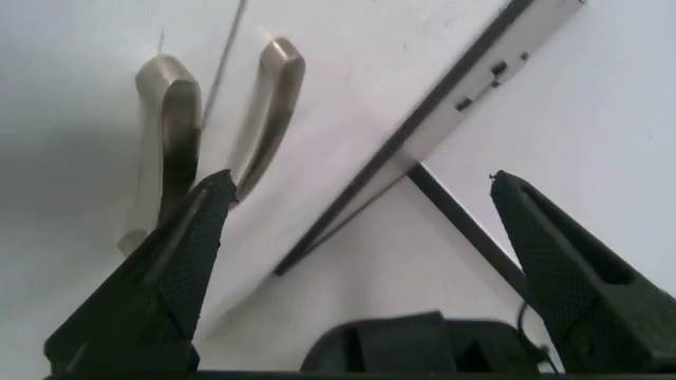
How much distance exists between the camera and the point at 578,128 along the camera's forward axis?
69.6 cm

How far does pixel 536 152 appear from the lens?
0.76 meters

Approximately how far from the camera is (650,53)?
0.62 metres

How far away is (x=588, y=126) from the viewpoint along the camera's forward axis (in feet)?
2.25

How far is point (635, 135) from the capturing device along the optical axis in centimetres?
67.7

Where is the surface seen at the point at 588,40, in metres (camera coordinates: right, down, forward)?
(0.470, -0.284, 0.629)

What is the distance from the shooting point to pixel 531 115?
740 millimetres

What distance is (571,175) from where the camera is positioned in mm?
737

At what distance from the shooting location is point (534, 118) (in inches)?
29.06

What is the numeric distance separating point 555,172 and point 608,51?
0.25 metres

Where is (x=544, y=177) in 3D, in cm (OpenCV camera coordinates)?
(46.7, -3.6, 76.4)

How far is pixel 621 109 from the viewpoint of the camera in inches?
25.90

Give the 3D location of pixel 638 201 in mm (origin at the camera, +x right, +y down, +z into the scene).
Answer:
(644, 16, 720)
